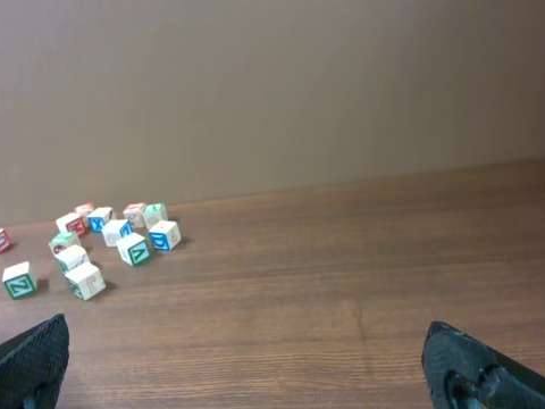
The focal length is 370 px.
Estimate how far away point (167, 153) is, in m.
0.621
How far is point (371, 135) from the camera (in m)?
0.592
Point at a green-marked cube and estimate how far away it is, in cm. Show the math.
Location: (132, 245)
Opposite edges: (127, 236), (141, 263)
Size in the image = √((141 − 127)² + (263 − 236)²) = 30 px
True size ≈ 4.1 cm
Distance from the camera = focal length × true size / size in the image = 370 × 4.1 / 30 = 50.6 cm
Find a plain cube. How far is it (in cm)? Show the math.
Location: (84, 277)
Opposite edges: (78, 266), (93, 296)
Size in the image = √((93 − 78)² + (296 − 266)²) = 34 px
True size ≈ 4.0 cm
Distance from the camera = focal length × true size / size in the image = 370 × 4.0 / 34 = 43.5 cm
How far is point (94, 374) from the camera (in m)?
0.335
